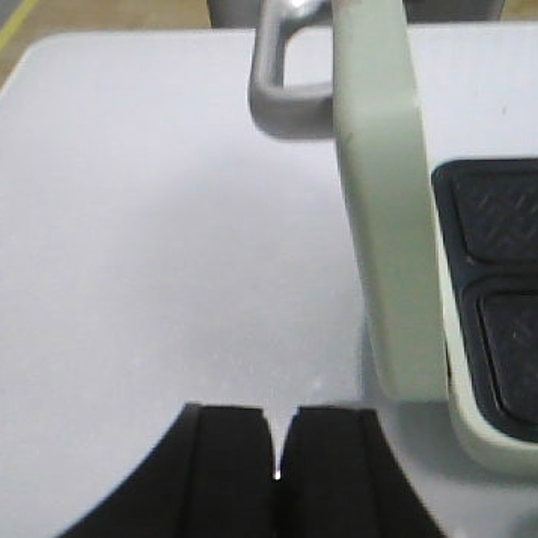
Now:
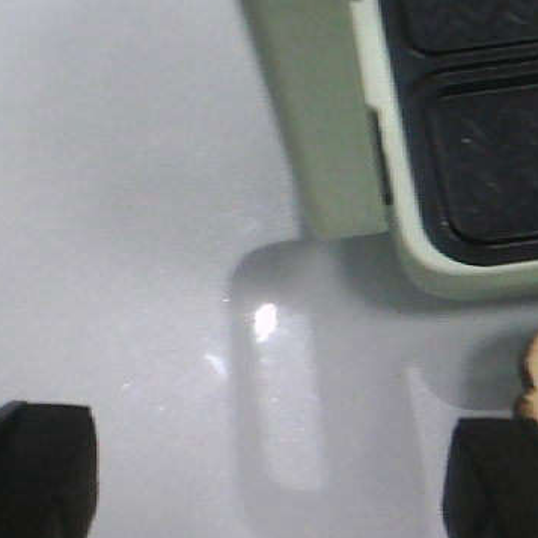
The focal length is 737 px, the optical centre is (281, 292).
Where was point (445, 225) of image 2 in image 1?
[495, 404]
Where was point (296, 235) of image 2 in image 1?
[357, 397]
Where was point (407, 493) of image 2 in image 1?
out of view
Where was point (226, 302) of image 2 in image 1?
hidden
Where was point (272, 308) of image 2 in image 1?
hidden
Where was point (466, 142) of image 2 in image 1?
[514, 337]
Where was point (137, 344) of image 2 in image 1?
hidden
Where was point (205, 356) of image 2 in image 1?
hidden
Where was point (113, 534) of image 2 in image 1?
out of view
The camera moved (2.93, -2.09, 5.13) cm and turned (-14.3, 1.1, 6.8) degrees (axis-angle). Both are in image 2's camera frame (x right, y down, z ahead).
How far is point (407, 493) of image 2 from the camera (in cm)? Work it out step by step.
Match in image 1: out of view, so can't triangulate
Estimated depth ≈ 33.2 cm
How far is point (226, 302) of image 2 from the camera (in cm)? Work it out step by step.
Match in image 1: hidden, so can't triangulate
Estimated depth ≈ 39.6 cm
